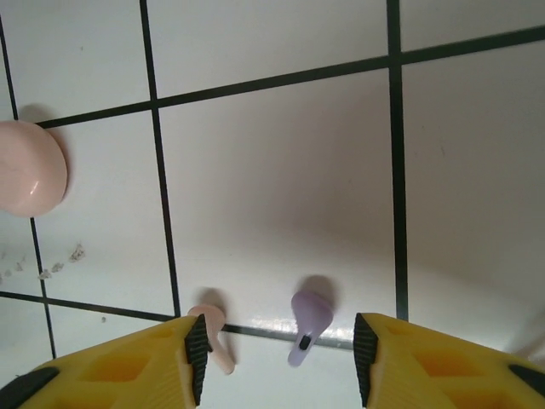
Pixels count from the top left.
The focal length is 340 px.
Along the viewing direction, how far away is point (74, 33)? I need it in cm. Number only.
16

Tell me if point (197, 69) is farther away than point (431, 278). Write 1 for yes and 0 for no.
1

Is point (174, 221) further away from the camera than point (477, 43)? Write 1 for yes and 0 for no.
1

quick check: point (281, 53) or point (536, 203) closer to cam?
point (536, 203)

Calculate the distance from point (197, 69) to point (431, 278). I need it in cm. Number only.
12

